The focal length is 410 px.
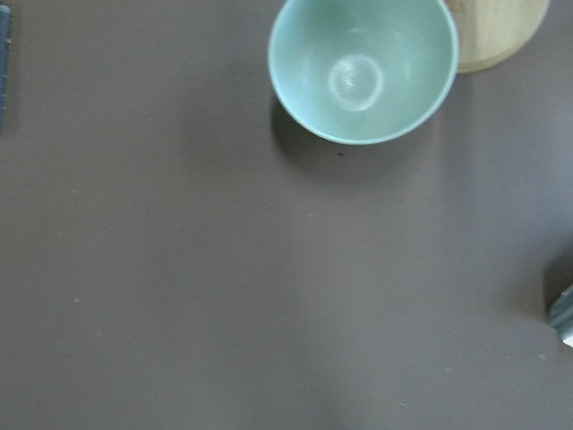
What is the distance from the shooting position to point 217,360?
13.83 inches

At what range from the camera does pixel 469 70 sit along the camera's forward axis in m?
0.35

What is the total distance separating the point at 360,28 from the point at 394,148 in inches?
3.92

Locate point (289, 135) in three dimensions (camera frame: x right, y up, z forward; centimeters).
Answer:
(0.2, 6.7, 35.6)

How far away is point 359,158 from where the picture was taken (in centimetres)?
35.2

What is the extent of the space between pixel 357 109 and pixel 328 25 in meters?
0.07

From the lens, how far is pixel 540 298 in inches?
13.24

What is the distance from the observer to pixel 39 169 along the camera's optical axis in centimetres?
36.6

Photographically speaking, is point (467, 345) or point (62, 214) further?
point (62, 214)

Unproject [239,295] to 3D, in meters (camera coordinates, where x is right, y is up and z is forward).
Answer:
(-0.041, -0.069, 0.353)

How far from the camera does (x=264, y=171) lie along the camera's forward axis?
35.6cm

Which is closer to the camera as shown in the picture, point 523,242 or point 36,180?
point 523,242

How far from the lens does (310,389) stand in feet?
1.14

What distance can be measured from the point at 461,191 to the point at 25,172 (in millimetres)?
379

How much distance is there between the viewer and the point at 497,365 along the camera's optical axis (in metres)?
0.34

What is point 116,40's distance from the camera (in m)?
0.37

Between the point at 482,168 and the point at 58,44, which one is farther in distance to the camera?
the point at 58,44

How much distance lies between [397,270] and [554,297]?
0.13 m

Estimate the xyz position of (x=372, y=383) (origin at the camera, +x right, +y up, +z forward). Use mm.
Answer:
(71, -142, 344)

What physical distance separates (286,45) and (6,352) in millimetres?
351

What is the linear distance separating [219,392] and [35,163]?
257 mm
